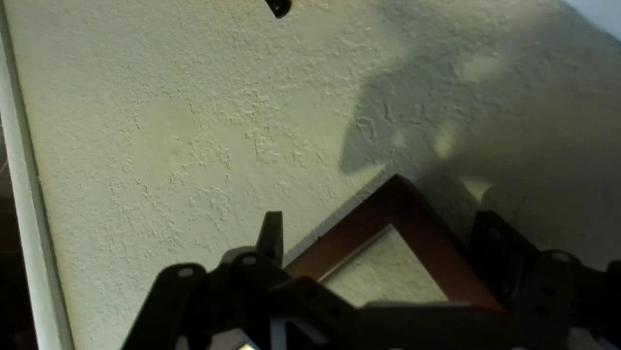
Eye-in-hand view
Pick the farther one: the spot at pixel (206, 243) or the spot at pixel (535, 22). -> The more distant is the spot at pixel (206, 243).
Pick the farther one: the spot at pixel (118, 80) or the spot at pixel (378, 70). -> The more distant is the spot at pixel (118, 80).
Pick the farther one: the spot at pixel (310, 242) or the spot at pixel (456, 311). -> The more distant is the spot at pixel (310, 242).
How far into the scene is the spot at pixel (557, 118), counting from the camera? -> About 6.1 in.
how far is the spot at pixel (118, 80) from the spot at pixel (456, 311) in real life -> 14.6 in
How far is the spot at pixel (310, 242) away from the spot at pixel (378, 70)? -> I'd say 4.2 in.
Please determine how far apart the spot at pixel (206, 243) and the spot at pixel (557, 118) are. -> Somewhere around 8.8 in.
